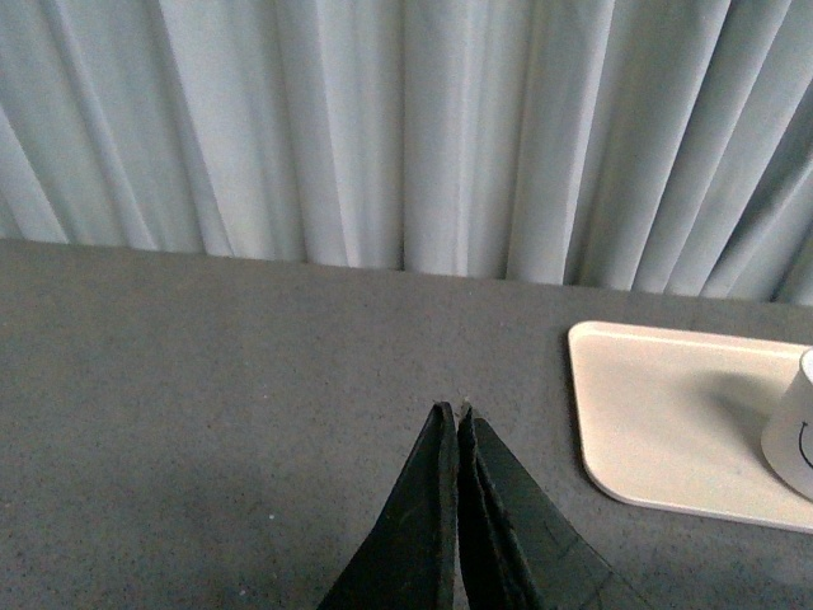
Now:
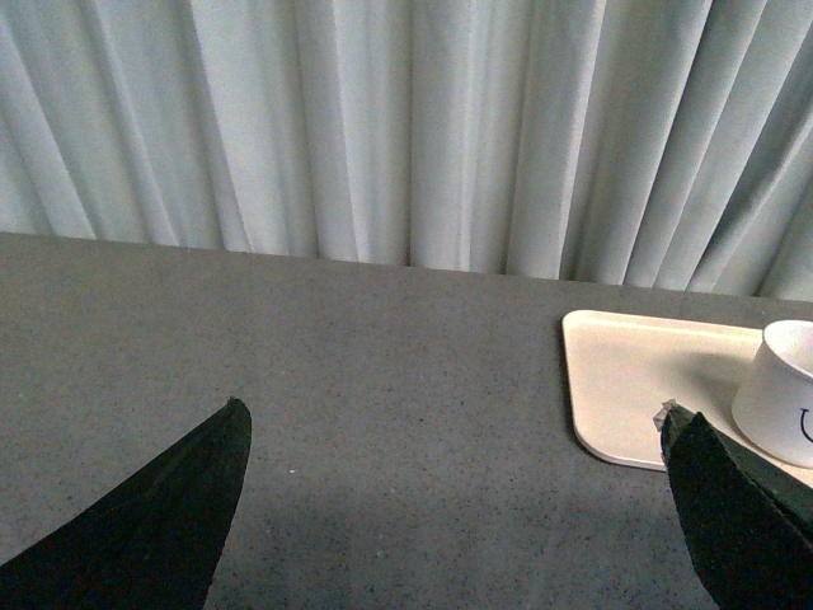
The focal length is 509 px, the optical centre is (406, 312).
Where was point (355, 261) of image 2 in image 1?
[344, 265]
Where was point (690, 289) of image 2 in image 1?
[704, 294]
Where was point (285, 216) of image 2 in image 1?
[269, 218]
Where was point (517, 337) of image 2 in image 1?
[519, 352]
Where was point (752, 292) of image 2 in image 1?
[770, 297]
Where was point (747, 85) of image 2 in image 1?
[773, 75]
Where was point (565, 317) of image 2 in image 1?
[572, 329]
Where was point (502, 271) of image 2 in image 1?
[502, 275]
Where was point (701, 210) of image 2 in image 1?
[718, 211]
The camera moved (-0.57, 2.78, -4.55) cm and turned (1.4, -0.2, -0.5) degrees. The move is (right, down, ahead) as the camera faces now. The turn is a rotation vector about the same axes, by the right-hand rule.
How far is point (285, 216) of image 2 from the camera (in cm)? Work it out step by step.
Match in image 1: (269, 218)
Lens distortion: small
Without the rotation = (269, 218) rotated by (-1.4, 0.2, 0.5) degrees = (272, 230)
Shift in y = 230 - 216 = 14 px
Pixels from centre = 230 - 312 = -82 px
Depth = (focal length · move down - pixels from centre · move ahead) / shift = (509 · 2.78 - (-82) · (-4.55)) / 14 = (1415.02 - 373.1) / 14 = 1041.92 / 14 = 74.4 cm
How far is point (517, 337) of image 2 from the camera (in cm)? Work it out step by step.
Match in image 1: (519, 352)
Lens distortion: small
Without the rotation = (519, 352) rotated by (-1.4, 0.2, 0.5) degrees = (521, 366)
Shift in y = 366 - 337 = 29 px
Pixels from centre = 366 - 312 = 54 px
Depth = (focal length · move down - pixels from centre · move ahead) / shift = (509 · 2.78 - 54 · (-4.55)) / 29 = (1415.02 - (-245.7)) / 29 = 1660.72 / 29 = 57.3 cm
